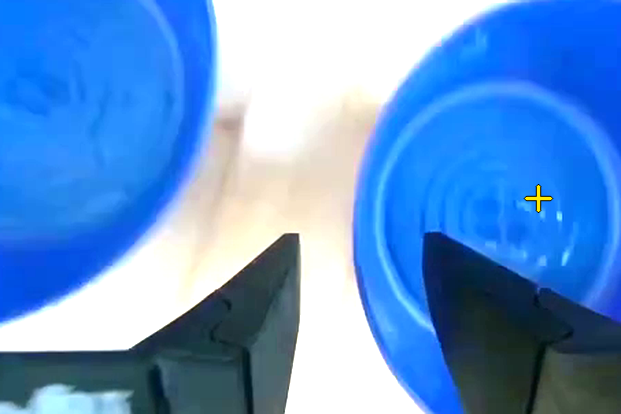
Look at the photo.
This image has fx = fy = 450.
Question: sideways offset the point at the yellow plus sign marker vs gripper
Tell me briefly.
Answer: That's 0.060 metres right.

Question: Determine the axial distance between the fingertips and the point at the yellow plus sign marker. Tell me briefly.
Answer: 0.044 metres from the fingertips.

